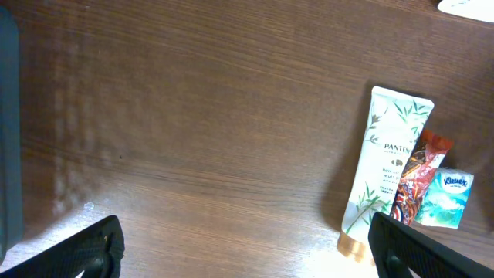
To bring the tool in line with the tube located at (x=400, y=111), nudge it right.
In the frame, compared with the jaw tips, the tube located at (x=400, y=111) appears higher.
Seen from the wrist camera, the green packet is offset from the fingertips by 25 cm to the right.
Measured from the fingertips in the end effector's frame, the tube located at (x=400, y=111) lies 18 cm to the right, 3 cm down and 21 cm forward.
